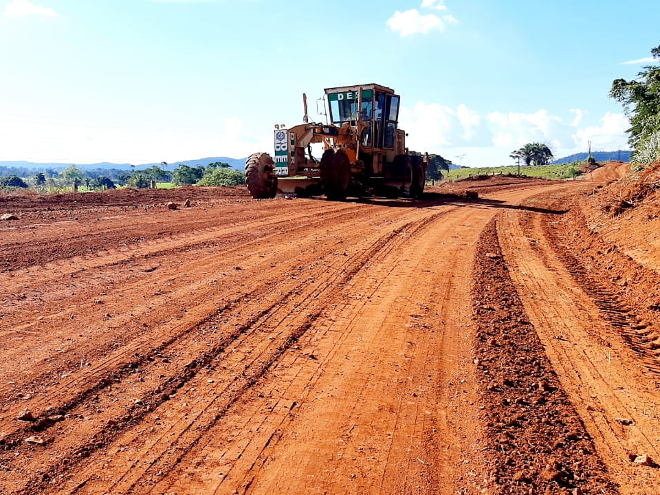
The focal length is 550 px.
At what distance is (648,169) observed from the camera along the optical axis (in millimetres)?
14594

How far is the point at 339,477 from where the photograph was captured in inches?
113

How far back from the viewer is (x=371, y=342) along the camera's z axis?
15.5 feet

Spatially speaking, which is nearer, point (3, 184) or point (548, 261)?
point (548, 261)

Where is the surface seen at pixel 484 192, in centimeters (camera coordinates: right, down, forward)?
(729, -262, 2629)

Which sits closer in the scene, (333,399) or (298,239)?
(333,399)

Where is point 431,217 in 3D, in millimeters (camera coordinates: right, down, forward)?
(2453, -727, 13415)

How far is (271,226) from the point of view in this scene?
11.0 m

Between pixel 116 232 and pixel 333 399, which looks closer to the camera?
pixel 333 399

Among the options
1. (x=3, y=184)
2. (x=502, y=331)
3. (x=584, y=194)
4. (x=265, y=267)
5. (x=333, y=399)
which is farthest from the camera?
(x=3, y=184)

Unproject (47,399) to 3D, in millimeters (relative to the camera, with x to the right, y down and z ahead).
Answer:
(-1824, 980, 3451)

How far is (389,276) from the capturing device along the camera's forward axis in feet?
23.2

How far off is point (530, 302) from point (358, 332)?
222 cm

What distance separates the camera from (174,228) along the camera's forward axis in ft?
33.4

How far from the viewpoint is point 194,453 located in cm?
298

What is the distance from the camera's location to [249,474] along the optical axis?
9.36ft

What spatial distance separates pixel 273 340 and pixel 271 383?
81 centimetres

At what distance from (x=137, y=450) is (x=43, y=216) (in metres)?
10.1

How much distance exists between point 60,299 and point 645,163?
18.6 m

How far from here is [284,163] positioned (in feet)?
56.9

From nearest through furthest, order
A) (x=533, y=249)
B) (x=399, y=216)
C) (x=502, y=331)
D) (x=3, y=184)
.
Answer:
(x=502, y=331), (x=533, y=249), (x=399, y=216), (x=3, y=184)

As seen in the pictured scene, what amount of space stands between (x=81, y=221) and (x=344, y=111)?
11271mm

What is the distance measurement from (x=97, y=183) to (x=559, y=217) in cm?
4735
